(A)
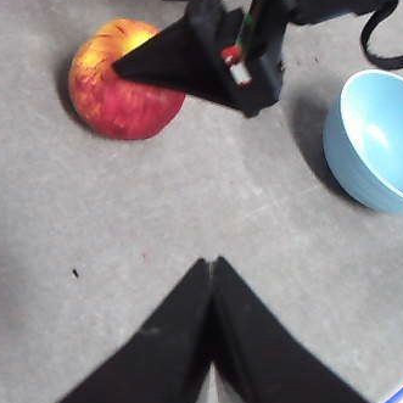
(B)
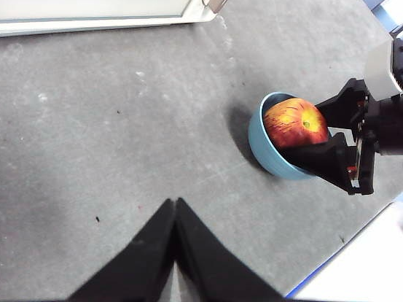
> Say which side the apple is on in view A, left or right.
left
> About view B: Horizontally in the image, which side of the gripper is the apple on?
right
